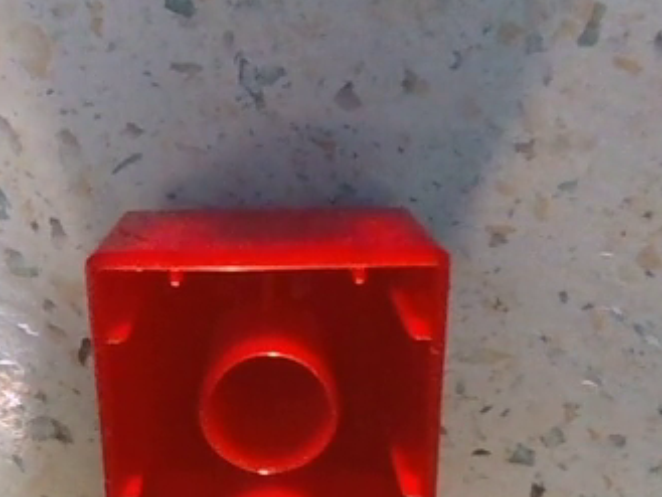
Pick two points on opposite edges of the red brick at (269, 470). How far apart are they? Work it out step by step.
Actual size ≈ 3.1 cm
Endpoints: (105, 470), (435, 470)
Size in the image = 435 − 105 = 330 px
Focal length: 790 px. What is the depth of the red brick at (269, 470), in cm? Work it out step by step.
Distance = focal length × actual size / size in the image = 790 × 3.1 / 330 = 7.4 cm
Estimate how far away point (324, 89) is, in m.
0.087
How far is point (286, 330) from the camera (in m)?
0.071
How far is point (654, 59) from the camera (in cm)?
8.6
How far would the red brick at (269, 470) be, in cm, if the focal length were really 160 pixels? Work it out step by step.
Distance = focal length × actual size / size in the image = 160 × 3.1 / 330 = 1.5 cm
